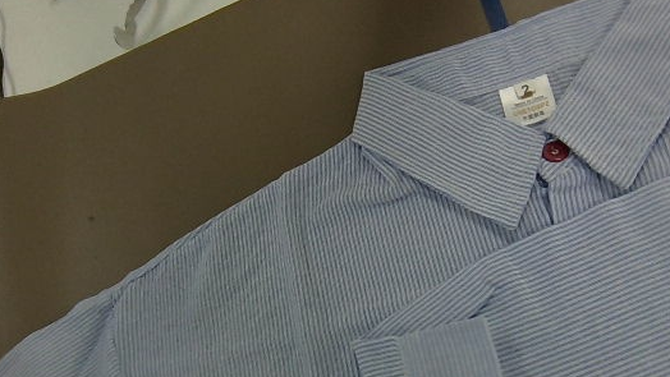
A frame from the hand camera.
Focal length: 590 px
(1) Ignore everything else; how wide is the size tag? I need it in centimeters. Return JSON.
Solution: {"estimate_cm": 2.6}
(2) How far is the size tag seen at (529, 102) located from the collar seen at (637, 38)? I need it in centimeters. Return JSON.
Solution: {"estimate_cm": 5.9}
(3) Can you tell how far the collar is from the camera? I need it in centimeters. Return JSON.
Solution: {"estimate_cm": 29.4}
